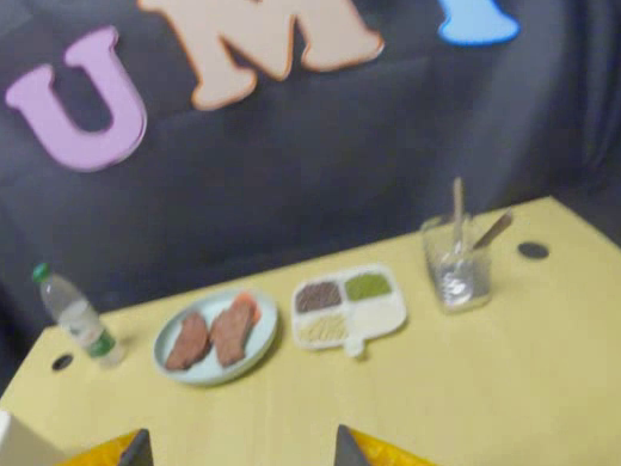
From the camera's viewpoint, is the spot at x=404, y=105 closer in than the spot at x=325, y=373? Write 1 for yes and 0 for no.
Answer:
0
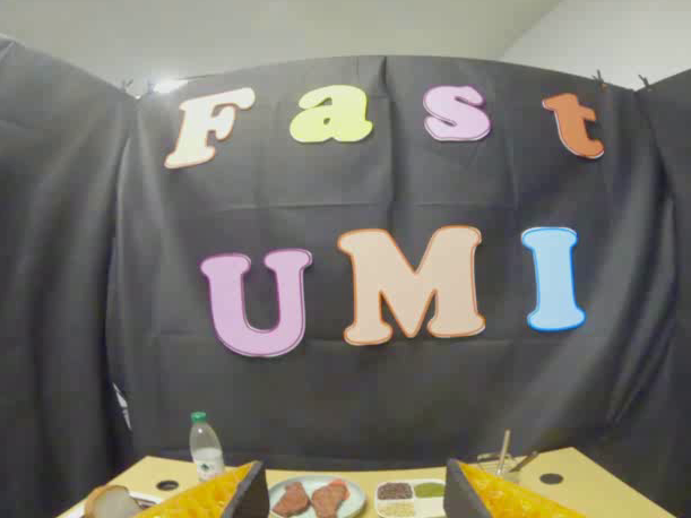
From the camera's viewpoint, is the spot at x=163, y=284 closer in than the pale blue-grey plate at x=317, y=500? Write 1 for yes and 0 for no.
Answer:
0
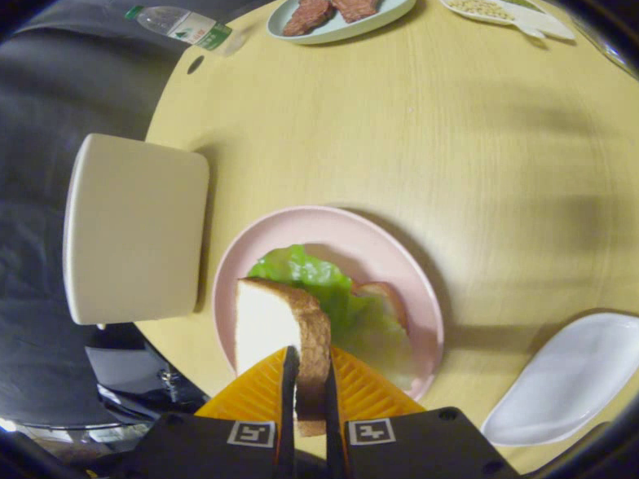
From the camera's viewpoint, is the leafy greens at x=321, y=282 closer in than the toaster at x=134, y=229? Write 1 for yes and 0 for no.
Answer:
1
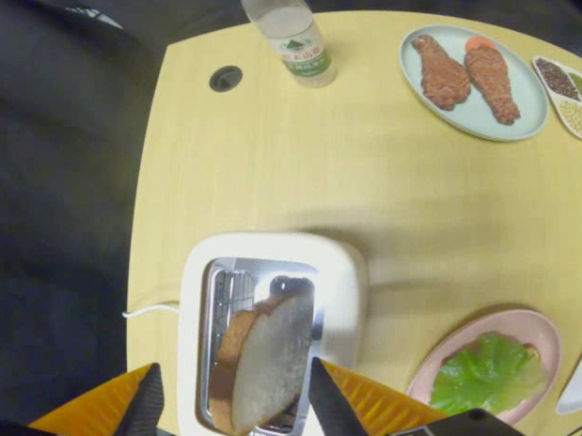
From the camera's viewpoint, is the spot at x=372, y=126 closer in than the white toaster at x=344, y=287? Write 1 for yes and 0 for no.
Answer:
0
